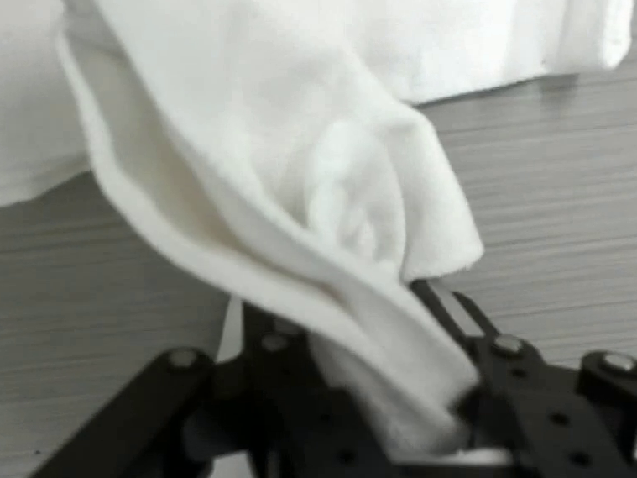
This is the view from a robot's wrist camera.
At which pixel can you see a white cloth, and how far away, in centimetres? (271,136), 13.1 cm
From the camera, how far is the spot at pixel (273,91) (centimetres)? About 13.2 cm
